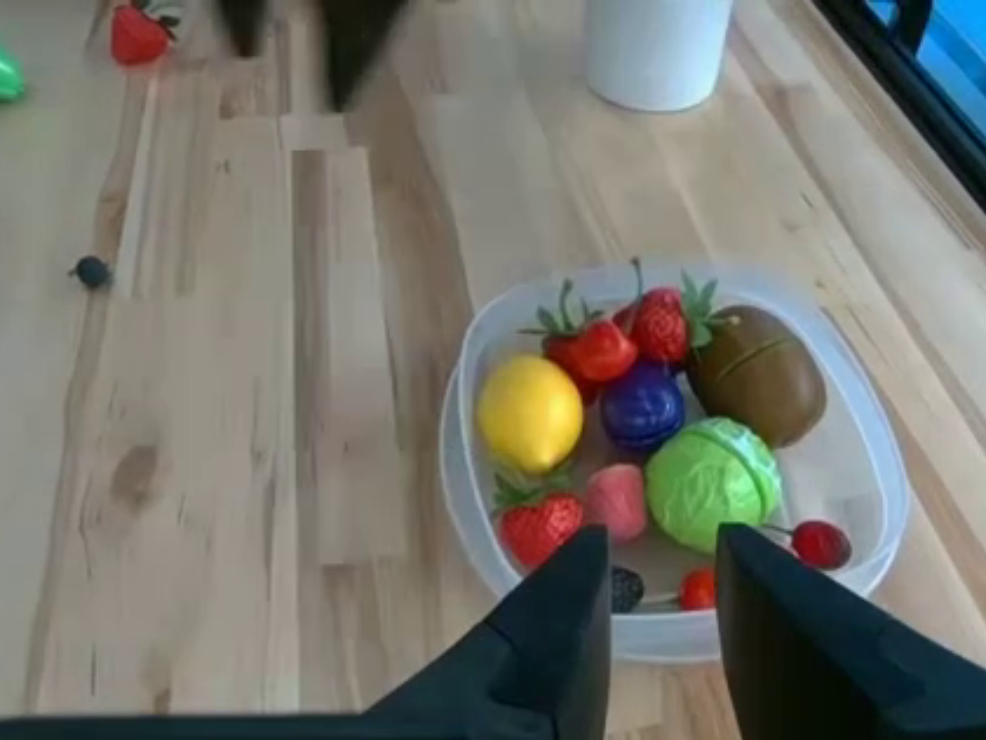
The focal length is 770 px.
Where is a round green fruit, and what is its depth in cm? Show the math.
Location: (714, 471)
Edge pixels: (652, 516), (768, 450)
Size in pixels = sqrt((768 - 652)**2 + (516 - 450)**2) = 133 px
Real size ~ 5.2 cm
Distance = focal length * real size / size in pixels = 770 * 5.2 / 133 = 30.1 cm
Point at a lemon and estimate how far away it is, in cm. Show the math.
Location: (527, 400)
Edge pixels: (490, 373), (570, 453)
Size in pixels = sqrt((570 - 490)**2 + (453 - 373)**2) = 113 px
Real size ~ 4.7 cm
Distance = focal length * real size / size in pixels = 770 * 4.7 / 113 = 32.0 cm
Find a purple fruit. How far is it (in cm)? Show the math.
Location: (642, 398)
Edge pixels: (609, 433), (677, 383)
Size in pixels = sqrt((677 - 609)**2 + (433 - 383)**2) = 84 px
Real size ~ 3.5 cm
Distance = focal length * real size / size in pixels = 770 * 3.5 / 84 = 32.1 cm
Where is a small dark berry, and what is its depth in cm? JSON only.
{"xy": [630, 583], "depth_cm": 30.0}
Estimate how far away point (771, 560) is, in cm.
9.2
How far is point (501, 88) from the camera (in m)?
0.516
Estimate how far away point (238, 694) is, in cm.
27.0
